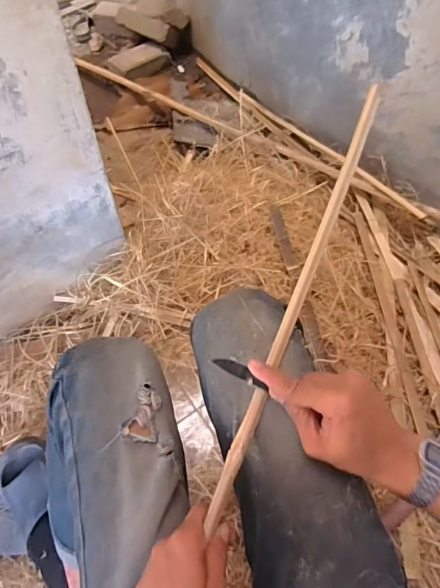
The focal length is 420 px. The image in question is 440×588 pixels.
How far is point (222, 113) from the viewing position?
1343 mm

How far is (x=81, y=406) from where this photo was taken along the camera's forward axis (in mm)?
441

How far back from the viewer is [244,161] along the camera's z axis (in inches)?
45.28

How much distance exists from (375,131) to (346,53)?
0.204m

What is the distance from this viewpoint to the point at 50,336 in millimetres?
895

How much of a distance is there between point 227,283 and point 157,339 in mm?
214

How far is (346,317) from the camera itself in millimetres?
936

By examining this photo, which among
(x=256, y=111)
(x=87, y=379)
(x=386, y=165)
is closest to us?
(x=87, y=379)

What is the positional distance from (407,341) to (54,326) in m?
0.772

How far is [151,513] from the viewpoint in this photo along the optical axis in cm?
39.2

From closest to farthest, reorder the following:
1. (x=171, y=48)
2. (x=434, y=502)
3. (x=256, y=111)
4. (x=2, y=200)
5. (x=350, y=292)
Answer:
(x=434, y=502)
(x=2, y=200)
(x=350, y=292)
(x=256, y=111)
(x=171, y=48)

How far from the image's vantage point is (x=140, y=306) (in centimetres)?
95.7

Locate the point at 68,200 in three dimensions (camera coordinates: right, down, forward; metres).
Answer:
(-0.280, -0.172, 0.783)

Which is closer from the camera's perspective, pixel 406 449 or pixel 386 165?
pixel 406 449

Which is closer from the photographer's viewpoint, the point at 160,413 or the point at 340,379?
the point at 340,379

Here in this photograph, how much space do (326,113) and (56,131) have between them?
0.807 metres

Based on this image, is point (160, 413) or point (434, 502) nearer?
point (434, 502)

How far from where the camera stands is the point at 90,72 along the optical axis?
142.0cm

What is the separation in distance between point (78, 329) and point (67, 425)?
1.695 feet

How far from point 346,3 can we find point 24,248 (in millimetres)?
916

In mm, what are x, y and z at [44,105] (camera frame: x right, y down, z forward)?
(-260, -279, 628)

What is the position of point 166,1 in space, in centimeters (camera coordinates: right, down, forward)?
(-18.9, -103.6, 150.3)

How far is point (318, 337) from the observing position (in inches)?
35.94
